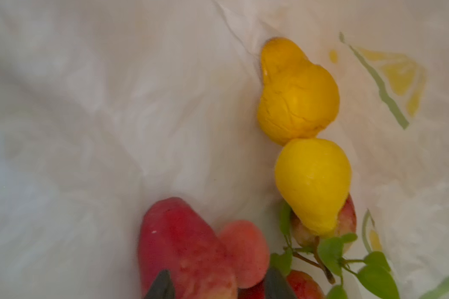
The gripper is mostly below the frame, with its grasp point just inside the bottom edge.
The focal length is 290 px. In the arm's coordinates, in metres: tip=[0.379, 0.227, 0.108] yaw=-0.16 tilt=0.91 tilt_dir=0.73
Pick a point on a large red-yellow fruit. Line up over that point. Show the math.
Large red-yellow fruit: pixel (182, 261)
Spot straight below the gripper: (114, 239)
Error right in the picture ~ 0.018 m
Error up in the picture ~ -0.005 m
Picture right, in the arm's axes = (cos(yaw), sin(yaw)) = (cos(-0.16), sin(-0.16)) = (0.987, -0.159)
Picture up, in the arm's axes = (-sin(yaw), cos(yaw)) = (0.159, 0.987)
Move = error right * picture right + error up * picture up = 0.018 * (0.987, -0.159) + (-0.005) * (0.159, 0.987) = (0.017, -0.008) m
Goal = tip + move = (0.379, 0.227) + (0.017, -0.008) = (0.396, 0.219) m
Length of the move = sqrt(0.017**2 + (-0.008)**2) = 0.019 m
Lined up before the move (within 0.02 m)? 0.019 < 0.02, so yes
